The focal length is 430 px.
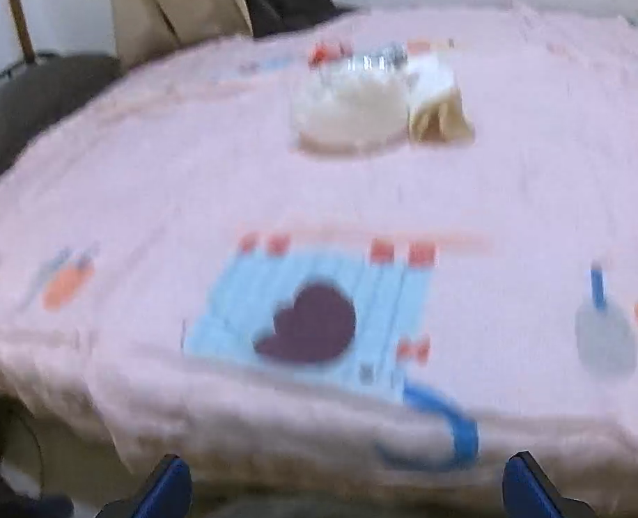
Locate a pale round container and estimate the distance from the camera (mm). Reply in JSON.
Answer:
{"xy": [350, 111], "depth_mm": 291}

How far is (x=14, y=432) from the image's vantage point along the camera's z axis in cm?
66.0

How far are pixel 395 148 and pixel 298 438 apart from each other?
0.713 feet

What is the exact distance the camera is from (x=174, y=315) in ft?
0.727

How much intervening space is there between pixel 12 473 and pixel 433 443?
2.780 ft

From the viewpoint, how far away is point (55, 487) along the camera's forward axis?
560 mm

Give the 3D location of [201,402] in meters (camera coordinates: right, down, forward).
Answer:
(-0.055, 0.064, 0.183)

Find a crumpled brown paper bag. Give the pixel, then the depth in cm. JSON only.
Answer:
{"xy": [441, 114], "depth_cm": 28.9}

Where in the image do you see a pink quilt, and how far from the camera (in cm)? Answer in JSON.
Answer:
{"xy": [183, 187], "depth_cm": 34.0}

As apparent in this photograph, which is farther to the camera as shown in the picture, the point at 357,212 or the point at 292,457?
the point at 357,212

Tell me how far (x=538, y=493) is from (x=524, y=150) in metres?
0.257

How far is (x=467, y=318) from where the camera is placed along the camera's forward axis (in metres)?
0.178

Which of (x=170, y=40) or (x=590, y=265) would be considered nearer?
(x=590, y=265)

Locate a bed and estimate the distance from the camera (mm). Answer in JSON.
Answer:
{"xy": [524, 173], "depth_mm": 253}

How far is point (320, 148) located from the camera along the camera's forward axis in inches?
12.75

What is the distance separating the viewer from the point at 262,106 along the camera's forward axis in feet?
1.449

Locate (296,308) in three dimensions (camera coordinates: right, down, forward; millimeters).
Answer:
(-11, 23, 205)

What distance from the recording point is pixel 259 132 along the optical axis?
0.387m

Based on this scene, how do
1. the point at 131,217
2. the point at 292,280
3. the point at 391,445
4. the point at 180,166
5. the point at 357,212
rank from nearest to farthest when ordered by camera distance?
the point at 391,445 → the point at 292,280 → the point at 357,212 → the point at 131,217 → the point at 180,166

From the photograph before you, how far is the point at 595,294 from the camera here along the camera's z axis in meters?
0.173

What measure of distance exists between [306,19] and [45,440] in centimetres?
99.2
